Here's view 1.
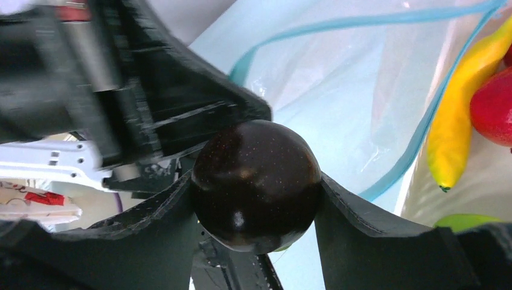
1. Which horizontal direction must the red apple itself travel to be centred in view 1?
Left.
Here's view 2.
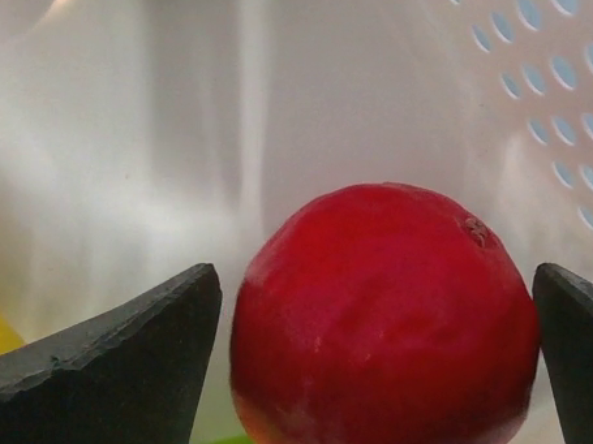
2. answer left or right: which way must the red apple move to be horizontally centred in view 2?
Left.
